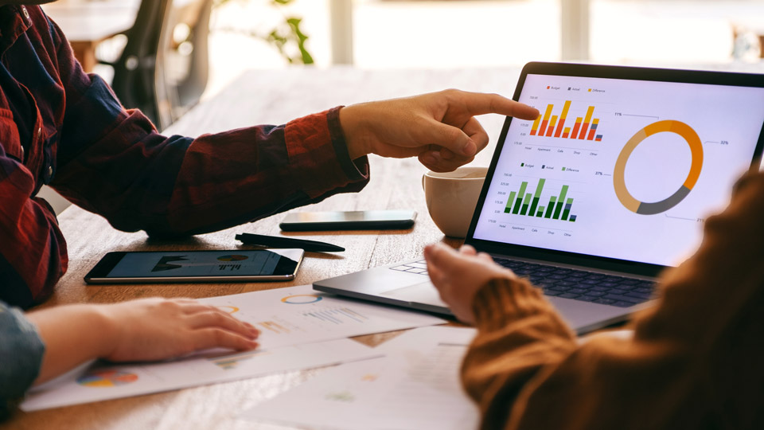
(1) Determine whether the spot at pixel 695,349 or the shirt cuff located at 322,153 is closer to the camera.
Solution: The spot at pixel 695,349, I think.
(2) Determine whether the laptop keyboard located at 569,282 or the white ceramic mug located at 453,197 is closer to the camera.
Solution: The laptop keyboard, I think.
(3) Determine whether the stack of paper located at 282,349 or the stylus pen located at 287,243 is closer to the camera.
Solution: The stack of paper, I think.
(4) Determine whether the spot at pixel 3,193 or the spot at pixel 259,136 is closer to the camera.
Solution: The spot at pixel 3,193, I think.
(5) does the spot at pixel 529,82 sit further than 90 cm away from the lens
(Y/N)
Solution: Y.
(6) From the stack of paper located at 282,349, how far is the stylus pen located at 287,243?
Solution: About 27.7 cm apart.
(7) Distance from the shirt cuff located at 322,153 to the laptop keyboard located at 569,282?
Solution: About 30.2 cm.
